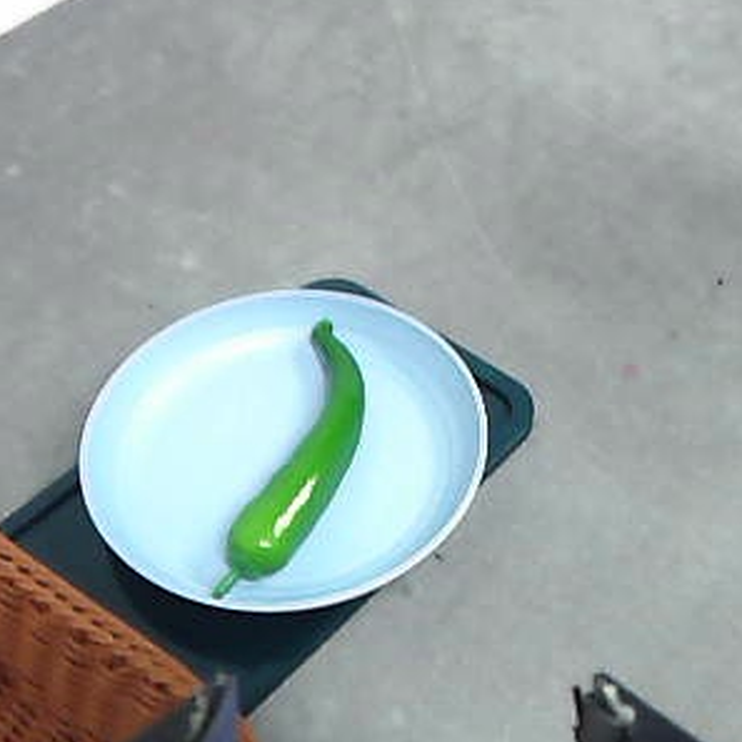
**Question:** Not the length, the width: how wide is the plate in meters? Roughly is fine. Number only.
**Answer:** 0.20

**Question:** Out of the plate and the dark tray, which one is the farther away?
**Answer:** plate

